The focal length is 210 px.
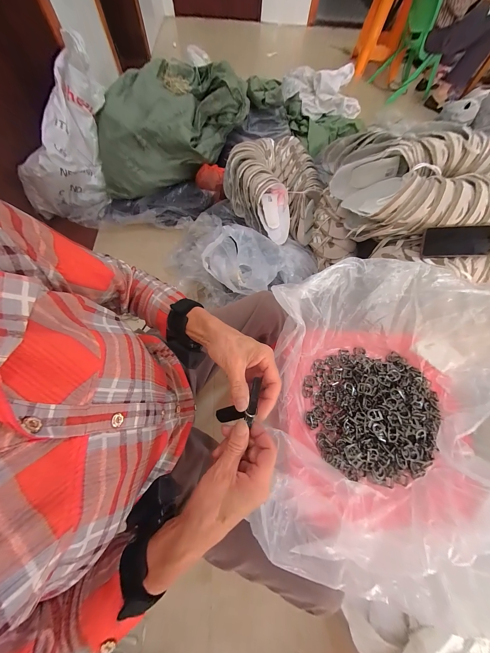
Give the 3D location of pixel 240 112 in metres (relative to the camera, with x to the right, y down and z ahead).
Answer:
(-0.027, -1.209, 1.202)

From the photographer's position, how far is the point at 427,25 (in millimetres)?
1470

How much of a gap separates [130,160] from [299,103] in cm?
104.4

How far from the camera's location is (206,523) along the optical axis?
0.632ft

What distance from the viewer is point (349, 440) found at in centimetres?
32.1

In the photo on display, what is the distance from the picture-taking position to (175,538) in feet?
0.661

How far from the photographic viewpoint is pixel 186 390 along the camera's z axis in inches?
16.19

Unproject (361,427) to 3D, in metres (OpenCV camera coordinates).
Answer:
(0.177, 0.153, 0.324)

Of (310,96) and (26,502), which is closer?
(26,502)

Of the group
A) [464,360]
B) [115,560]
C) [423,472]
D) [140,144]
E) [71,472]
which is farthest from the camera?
[140,144]

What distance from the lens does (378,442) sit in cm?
31.7

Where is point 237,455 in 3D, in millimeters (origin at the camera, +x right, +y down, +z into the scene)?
(-8, 135, 222)

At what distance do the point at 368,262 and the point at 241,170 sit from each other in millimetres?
759

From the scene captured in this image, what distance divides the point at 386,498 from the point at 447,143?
2.998 feet

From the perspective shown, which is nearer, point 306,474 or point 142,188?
point 306,474

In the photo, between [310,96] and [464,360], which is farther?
[310,96]

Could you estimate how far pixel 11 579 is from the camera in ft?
0.423

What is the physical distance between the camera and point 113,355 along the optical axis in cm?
21.6

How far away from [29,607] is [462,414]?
449 mm

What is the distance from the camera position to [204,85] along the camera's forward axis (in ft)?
3.701

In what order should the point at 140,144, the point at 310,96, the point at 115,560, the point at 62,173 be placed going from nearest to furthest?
the point at 115,560 < the point at 62,173 < the point at 140,144 < the point at 310,96

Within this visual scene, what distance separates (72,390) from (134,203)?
1.320m

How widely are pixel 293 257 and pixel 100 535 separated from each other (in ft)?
2.881
